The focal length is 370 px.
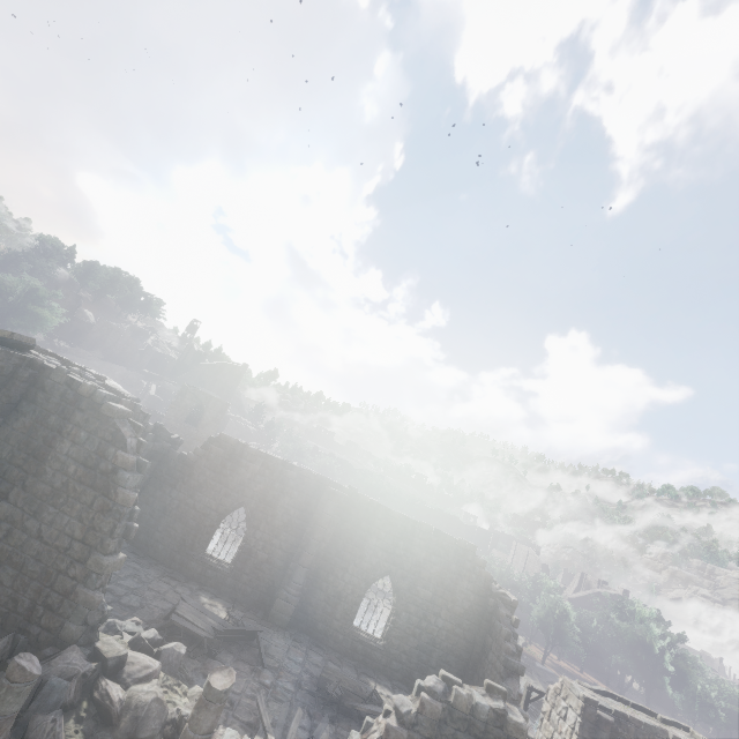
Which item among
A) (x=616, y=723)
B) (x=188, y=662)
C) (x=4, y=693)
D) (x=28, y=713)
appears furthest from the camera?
(x=616, y=723)

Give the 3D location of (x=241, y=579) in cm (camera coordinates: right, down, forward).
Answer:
(-636, 1045, 1842)

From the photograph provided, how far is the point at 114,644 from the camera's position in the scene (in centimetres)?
989

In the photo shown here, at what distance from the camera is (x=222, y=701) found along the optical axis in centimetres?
683

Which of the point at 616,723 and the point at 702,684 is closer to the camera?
the point at 616,723

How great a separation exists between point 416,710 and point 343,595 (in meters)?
9.92

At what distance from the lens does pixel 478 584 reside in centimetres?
1859

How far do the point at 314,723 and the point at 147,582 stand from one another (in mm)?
9171

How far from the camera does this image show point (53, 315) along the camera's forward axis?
58.4 m

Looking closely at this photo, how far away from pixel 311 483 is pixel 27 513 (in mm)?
11617

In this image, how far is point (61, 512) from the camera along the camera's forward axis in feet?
33.4

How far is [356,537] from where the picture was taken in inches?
750

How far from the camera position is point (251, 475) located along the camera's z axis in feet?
64.7

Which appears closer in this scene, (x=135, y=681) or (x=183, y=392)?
(x=135, y=681)

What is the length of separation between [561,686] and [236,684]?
608 inches

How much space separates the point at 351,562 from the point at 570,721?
38.5 feet

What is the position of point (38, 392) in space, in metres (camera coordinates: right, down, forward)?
(-10.04, 0.68, 11.22)

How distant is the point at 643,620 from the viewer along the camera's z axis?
49812 millimetres

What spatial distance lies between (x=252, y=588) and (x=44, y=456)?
11897 mm

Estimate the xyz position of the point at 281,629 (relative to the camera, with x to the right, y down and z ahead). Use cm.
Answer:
(-408, 1202, 1706)

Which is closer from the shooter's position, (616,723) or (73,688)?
(73,688)

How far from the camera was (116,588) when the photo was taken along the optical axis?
14680mm

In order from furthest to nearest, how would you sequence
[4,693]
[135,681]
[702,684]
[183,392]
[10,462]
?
[702,684], [183,392], [10,462], [135,681], [4,693]
